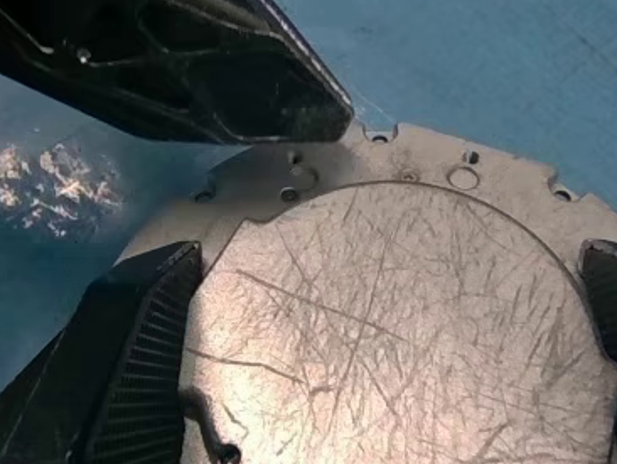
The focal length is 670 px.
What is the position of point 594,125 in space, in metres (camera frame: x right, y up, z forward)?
(0.073, 0.027, 0.166)

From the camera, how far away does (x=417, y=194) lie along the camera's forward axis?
0.345 ft

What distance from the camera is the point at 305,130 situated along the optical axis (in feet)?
0.360

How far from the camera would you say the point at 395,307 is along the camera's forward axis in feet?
0.314

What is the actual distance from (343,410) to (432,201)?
0.036 m

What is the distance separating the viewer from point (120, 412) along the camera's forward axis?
2.76 inches

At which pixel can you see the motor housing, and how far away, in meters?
(375, 174), 0.113 meters

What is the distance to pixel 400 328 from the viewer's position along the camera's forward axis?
94 millimetres

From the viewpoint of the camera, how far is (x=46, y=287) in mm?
144

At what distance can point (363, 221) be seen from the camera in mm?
103

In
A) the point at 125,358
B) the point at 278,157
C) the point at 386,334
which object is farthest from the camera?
the point at 278,157

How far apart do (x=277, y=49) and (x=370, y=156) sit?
1.09 inches

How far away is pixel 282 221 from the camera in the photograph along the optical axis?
0.104 m

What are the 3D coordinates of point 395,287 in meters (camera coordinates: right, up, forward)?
(0.013, -0.008, 0.097)

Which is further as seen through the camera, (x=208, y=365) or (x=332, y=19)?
(x=332, y=19)

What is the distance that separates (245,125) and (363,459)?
0.054 m

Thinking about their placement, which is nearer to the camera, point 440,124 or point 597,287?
point 597,287
